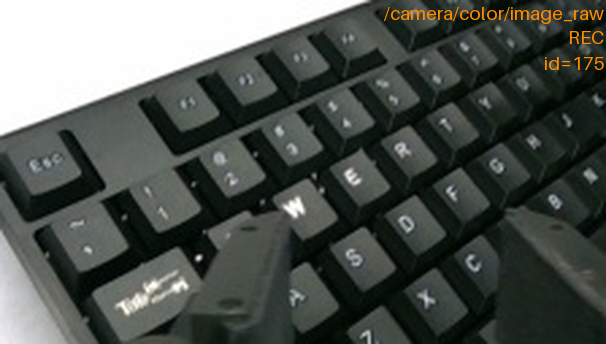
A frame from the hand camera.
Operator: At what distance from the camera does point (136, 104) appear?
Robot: Roughly 16.0 cm from the viewpoint.
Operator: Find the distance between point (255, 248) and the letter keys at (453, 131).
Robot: The distance is about 10.1 cm.
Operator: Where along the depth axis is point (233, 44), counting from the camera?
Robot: It's roughly 20.5 cm from the lens.
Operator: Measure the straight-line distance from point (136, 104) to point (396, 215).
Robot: My estimate is 7.4 cm.
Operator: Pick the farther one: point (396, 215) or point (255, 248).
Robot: Point (396, 215) is more distant.
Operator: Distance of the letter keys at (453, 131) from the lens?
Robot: Estimated at 17.5 cm.
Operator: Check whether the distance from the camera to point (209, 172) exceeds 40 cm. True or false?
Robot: false
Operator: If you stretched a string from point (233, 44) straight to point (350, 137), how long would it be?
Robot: About 6.4 cm apart.
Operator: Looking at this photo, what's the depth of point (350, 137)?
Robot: It's about 16.5 cm away.
